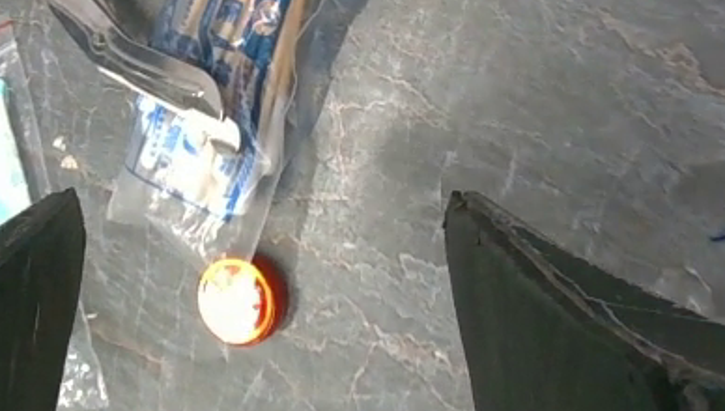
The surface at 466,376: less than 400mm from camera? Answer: Yep
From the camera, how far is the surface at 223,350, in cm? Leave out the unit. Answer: 23.8
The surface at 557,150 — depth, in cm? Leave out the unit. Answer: 19.4
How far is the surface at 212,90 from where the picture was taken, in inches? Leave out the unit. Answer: 8.1
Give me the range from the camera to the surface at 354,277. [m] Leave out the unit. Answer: 0.219
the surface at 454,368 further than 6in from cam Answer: Yep
